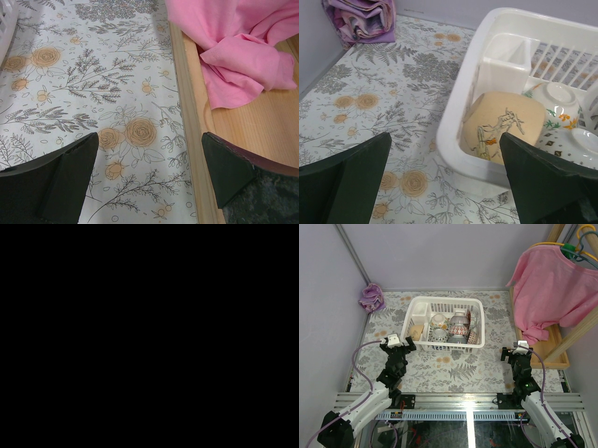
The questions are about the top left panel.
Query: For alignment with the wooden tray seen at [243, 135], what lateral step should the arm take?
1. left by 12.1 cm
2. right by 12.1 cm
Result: 2. right by 12.1 cm
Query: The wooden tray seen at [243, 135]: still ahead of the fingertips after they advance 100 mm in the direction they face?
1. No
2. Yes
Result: 1. No
